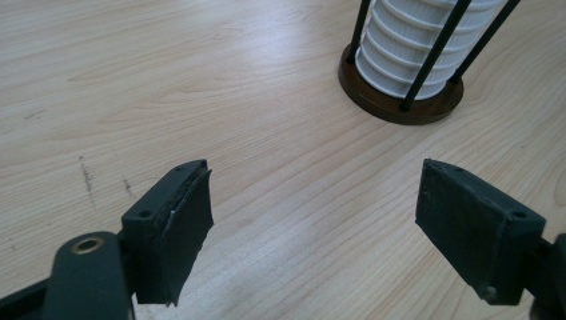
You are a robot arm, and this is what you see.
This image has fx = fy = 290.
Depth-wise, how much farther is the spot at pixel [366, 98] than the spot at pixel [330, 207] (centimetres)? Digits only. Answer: 4.3
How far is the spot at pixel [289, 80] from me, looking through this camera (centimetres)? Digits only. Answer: 24.9
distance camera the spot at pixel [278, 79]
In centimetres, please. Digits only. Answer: 24.8
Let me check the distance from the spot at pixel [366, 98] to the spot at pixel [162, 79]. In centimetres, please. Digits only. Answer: 16.7
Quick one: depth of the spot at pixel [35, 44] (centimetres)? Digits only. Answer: 25.0
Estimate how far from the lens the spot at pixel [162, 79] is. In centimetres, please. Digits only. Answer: 23.8
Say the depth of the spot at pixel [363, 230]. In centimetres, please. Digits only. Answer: 18.0
